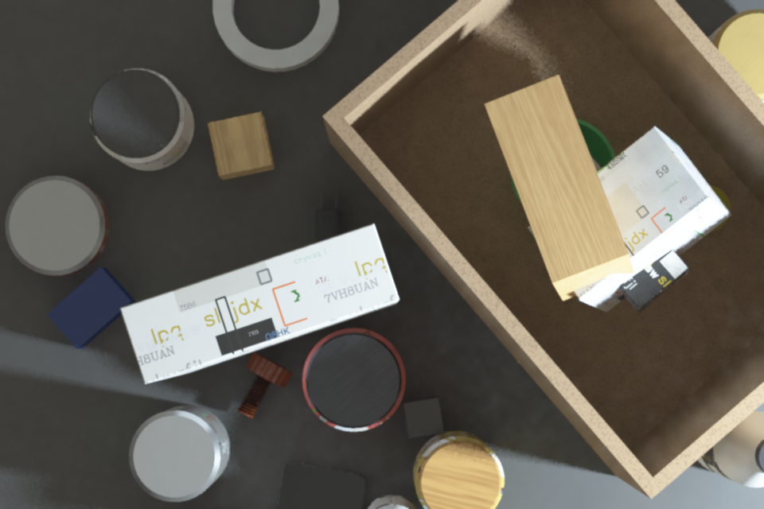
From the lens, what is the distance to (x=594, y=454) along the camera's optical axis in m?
1.699

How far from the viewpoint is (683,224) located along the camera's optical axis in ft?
5.017

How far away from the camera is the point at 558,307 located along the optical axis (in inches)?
66.93

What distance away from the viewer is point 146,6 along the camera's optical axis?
171.2 cm

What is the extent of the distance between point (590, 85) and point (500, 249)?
0.162 metres

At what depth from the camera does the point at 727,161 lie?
169.1cm

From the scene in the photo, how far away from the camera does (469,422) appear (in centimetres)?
170.0

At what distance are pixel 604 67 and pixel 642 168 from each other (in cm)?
19.5

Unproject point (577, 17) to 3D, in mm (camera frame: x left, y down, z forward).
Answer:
(-170, -206, 1709)

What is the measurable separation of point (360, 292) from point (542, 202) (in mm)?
195

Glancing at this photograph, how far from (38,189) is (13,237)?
0.150ft

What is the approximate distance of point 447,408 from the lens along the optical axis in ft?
5.577

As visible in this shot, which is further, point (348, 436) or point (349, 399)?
point (348, 436)

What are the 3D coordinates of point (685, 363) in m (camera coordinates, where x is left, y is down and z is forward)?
(-0.262, 0.094, 1.698)

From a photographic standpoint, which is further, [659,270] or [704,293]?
[704,293]

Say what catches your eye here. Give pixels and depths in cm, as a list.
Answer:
- jar (458,473): 159.2 cm
- block (91,308): 167.0 cm

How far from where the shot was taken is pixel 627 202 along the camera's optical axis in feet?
5.043
